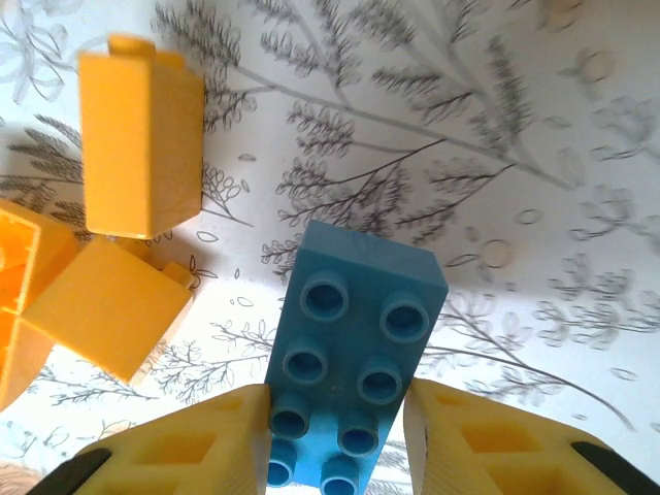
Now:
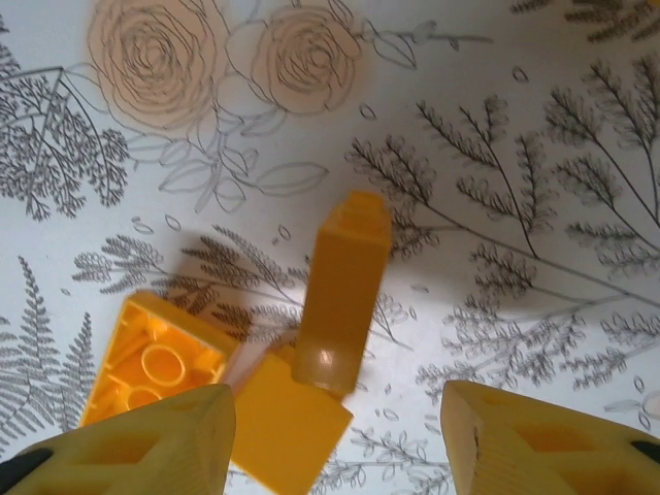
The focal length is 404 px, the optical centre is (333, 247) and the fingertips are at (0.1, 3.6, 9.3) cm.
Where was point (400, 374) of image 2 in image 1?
[246, 255]
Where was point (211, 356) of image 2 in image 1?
[17, 227]
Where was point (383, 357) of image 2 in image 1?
[225, 238]
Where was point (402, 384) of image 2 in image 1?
[250, 266]
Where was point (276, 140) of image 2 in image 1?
[82, 16]
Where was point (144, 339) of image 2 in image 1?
out of view
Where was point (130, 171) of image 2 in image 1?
out of view
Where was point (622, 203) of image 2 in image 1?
[417, 44]
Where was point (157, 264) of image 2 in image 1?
out of view
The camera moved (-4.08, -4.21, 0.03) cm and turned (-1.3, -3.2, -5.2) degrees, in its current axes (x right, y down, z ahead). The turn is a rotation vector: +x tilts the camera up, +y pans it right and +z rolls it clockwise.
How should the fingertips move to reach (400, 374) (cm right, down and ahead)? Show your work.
In image 1: (246, 255)
Lens distortion: small
Corrected for the turn = (246, 255) rotated by (1.3, 3.2, 5.2) degrees = (269, 239)
Parallax in y = 239 − 374 = -135 px
Pixels from centre = 239 − 247 = -8 px
Depth = (focal length × move down − pixels from centre × move ahead) ÷ parallax = (404 × (-4.21) − (-8) × 0.03) ÷ (-135) = (-1700.84 − (-0.24)) ÷ (-135) = -1700.6 ÷ (-135) = 12.6 cm
Right of the camera = (x − centre x) × depth ÷ focal length = (400 − 333) × 12.6 ÷ 404 = 2.1 cm
Down from the camera = (y − centre y) × depth ÷ focal length = (374 − 247) × 12.6 ÷ 404 = 4.0 cm
From the fingertips = (right, down, depth) − fingertips = (2.1, 4.0, 12.6) − (0.1, 3.6, 9.3) = (2.0, 0.4, 3.3) cm
Between the fingers? no
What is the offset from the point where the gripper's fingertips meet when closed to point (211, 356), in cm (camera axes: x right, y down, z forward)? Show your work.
In image 1: (17, 227)
Lens distortion: small
Corrected for the turn = (17, 227) rotated by (1.3, 3.2, 5.2) degrees = (55, 192)
Parallax in y = 192 − 356 = -164 px
Pixels from centre = 192 − 247 = -55 px
Depth = (focal length × move down − pixels from centre × move ahead) ÷ parallax = (404 × (-4.21) − (-55) × 0.03) ÷ (-164) = (-1700.84 − (-1.65)) ÷ (-164) = -1699.19 ÷ (-164) = 10.4 cm
Right of the camera = (x − centre x) × depth ÷ focal length = (211 − 333) × 10.4 ÷ 404 = -3.1 cm
Down from the camera = (y − centre y) × depth ÷ focal length = (356 − 247) × 10.4 ÷ 404 = 2.8 cm
From the fingertips = (right, down, depth) − fingertips = (-3.1, 2.8, 10.4) − (0.1, 3.6, 9.3) = (-3.2, -0.8, 1.1) cm
Between the fingers? maybe
